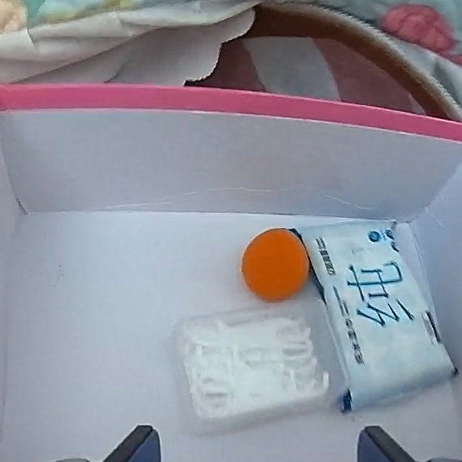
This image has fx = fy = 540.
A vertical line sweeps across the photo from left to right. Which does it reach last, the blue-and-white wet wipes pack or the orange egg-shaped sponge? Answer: the blue-and-white wet wipes pack
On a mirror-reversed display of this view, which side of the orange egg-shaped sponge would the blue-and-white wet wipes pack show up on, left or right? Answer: left
